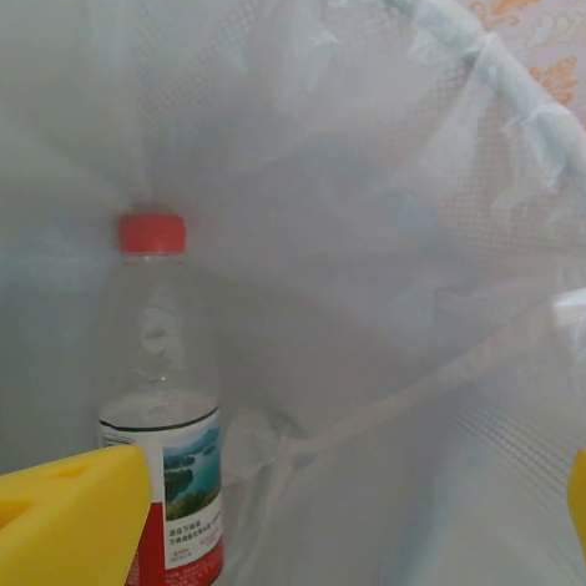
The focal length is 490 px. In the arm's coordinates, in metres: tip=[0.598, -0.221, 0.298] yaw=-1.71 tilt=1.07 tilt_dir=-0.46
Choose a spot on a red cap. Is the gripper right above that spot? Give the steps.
Red cap: pixel (146, 233)
Where the gripper would land: (177, 530)
Offset right in the picture: about -0.044 m
Offset up in the picture: about 0.123 m
Picture right, in the arm's axes = (cos(yaw), sin(yaw)) = (cos(-1.71), sin(-1.71)) = (-0.139, -0.990)
Picture up, in the arm's axes = (-sin(yaw), cos(yaw)) = (0.990, -0.139)
Move = offset right * picture right + offset up * picture up = -0.044 * (-0.139, -0.990) + 0.123 * (0.990, -0.139) = (0.128, 0.026) m
New position = tip + move = (0.598, -0.221) + (0.128, 0.026) = (0.726, -0.195) m
Length of the move = sqrt(0.128^2 + 0.026^2) = 0.131 m
Lined up (within 0.02 m)? 0.131 >= 0.02, so no
